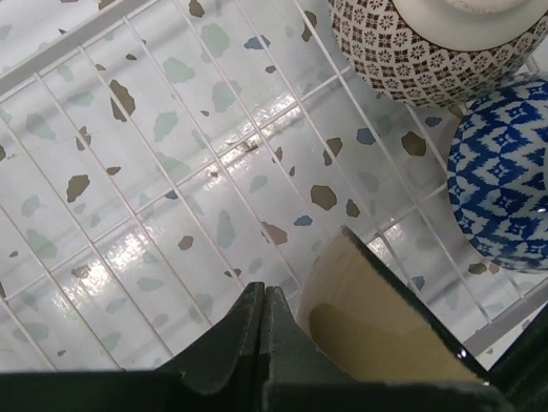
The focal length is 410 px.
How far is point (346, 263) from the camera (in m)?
0.135
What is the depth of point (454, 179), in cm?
22.5
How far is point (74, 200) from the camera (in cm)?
24.8
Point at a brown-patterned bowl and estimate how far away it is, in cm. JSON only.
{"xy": [439, 47], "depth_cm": 17.2}
